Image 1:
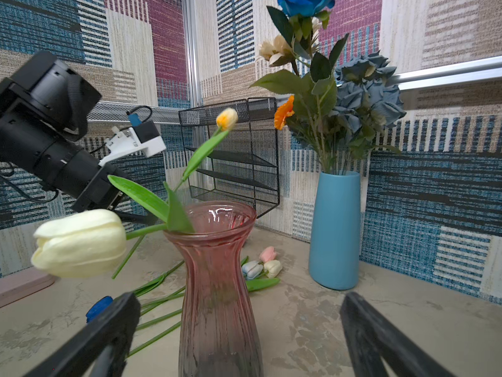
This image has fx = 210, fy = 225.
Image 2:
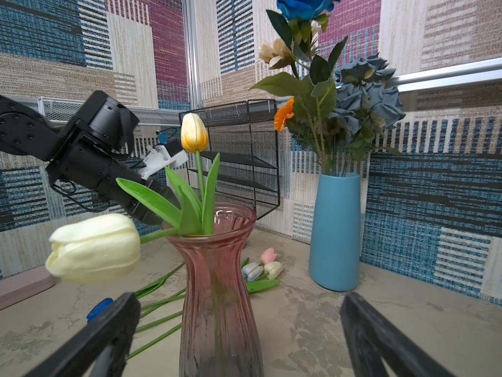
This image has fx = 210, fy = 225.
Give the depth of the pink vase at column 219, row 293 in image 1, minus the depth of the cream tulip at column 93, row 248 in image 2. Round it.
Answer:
10 cm
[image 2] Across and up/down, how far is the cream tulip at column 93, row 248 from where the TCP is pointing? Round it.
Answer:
Left 7 cm / up 2 cm
